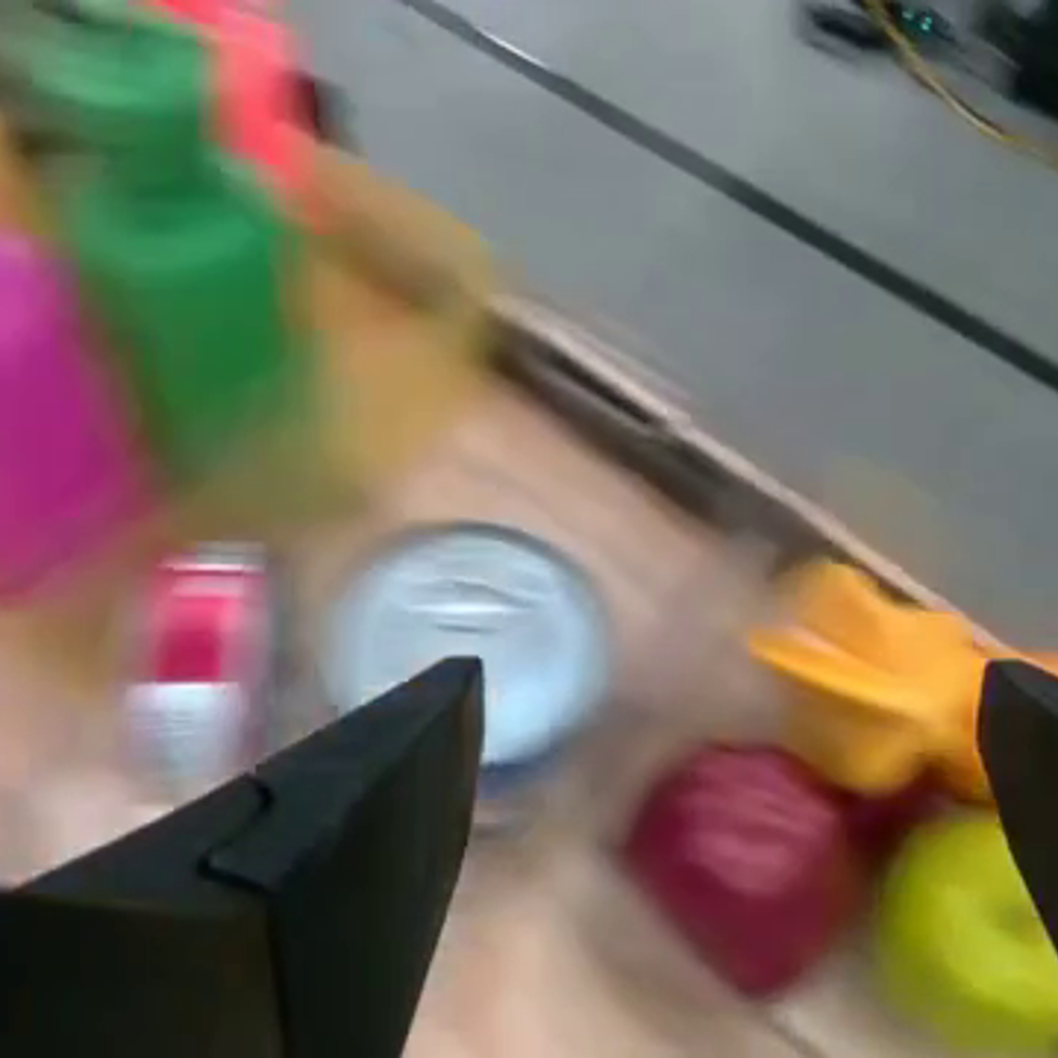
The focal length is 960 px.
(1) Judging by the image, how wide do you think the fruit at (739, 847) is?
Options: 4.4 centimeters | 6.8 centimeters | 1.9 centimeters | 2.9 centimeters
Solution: 6.8 centimeters
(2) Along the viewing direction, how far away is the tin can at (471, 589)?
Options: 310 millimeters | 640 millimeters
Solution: 310 millimeters
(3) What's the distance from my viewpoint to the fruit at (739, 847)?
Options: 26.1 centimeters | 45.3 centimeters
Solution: 26.1 centimeters
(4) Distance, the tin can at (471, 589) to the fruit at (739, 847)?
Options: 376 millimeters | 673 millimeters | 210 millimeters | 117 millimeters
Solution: 117 millimeters
